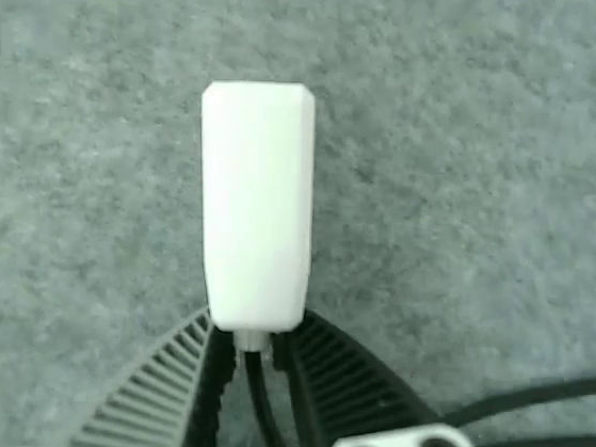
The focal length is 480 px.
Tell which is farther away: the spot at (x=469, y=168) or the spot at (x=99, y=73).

That's the spot at (x=469, y=168).

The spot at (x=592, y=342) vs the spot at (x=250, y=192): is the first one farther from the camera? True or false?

True.

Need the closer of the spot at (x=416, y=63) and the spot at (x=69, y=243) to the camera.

The spot at (x=69, y=243), I think.

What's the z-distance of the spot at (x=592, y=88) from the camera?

Looks like 0.193 metres.

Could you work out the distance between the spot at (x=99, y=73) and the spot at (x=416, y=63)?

My estimate is 0.108 metres.

